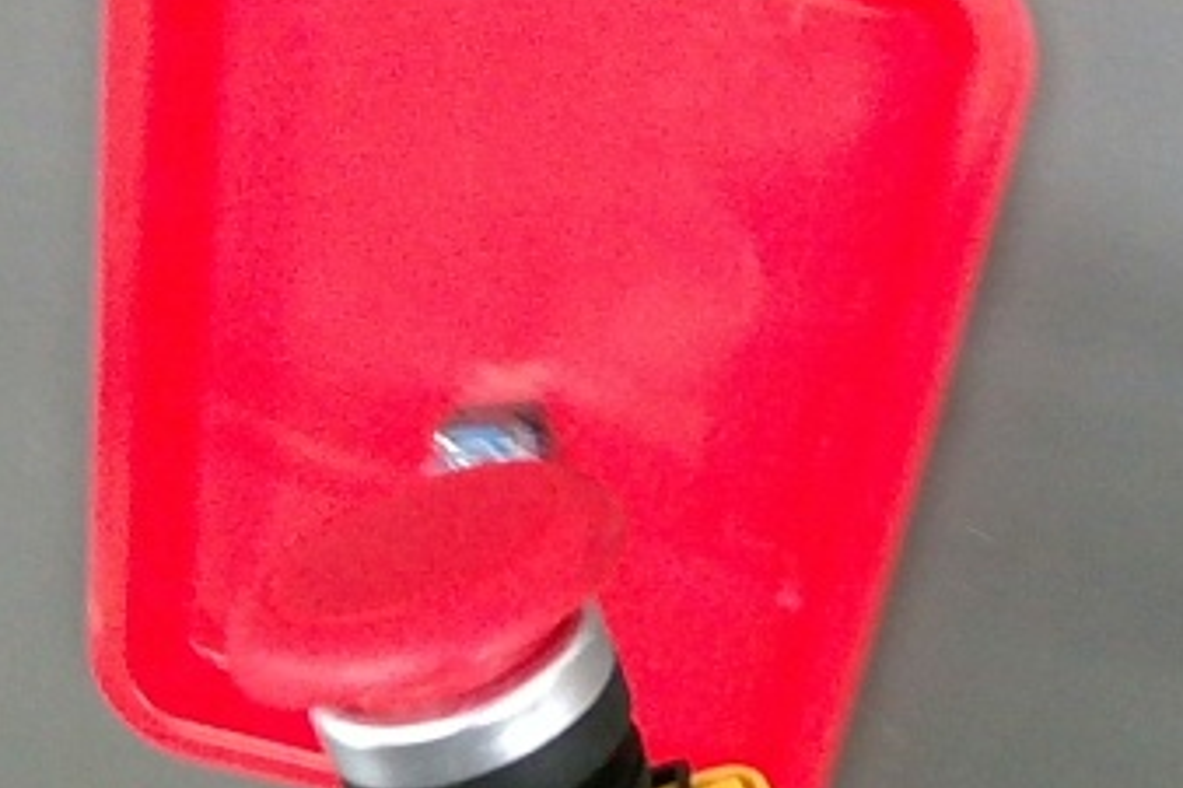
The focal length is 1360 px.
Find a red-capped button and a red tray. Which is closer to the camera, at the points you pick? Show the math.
Red-capped button: pixel (404, 611), depth ≈ 12.7 cm
Red tray: pixel (484, 120), depth ≈ 42.1 cm
Comparison: 12.7 < 42.1
Closer to the camera: red-capped button
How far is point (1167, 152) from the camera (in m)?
0.402
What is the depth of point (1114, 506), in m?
0.446
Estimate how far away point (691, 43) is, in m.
0.405
